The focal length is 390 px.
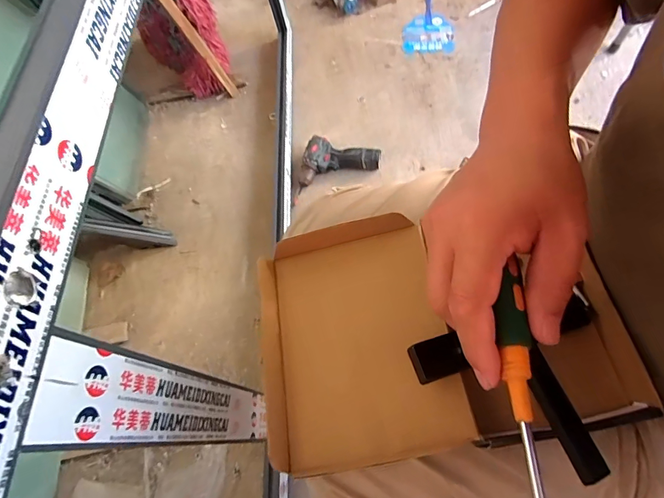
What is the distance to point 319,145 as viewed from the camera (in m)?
1.037

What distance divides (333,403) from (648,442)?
0.864 feet

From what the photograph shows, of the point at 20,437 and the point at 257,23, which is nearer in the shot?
the point at 20,437

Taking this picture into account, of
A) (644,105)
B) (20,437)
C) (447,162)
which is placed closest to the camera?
(20,437)

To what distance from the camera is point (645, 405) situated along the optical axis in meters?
0.302

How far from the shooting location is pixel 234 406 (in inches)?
21.73

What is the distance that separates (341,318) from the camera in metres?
0.345

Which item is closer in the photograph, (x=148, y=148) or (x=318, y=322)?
(x=318, y=322)

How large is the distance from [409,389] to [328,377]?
66 millimetres

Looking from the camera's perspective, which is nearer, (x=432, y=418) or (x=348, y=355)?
(x=432, y=418)

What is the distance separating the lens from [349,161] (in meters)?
1.042

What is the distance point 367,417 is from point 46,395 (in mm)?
218

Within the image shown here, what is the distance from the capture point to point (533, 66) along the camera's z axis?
287 millimetres

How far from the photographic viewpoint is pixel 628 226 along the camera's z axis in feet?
0.985

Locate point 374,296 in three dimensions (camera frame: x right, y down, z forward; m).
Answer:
(0.039, 0.043, 0.348)

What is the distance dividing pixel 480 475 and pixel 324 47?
1.292 meters

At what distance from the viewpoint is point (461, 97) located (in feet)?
3.682

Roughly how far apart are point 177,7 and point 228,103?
27.0cm

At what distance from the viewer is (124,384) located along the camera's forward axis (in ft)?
1.113

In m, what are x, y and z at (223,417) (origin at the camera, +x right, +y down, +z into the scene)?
(-0.138, 0.216, 0.514)

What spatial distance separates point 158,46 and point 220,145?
412 mm

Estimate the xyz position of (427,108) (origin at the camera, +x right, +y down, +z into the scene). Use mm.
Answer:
(281, -410, 1131)

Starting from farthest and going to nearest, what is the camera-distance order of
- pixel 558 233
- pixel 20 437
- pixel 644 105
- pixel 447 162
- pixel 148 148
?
pixel 148 148, pixel 447 162, pixel 644 105, pixel 20 437, pixel 558 233
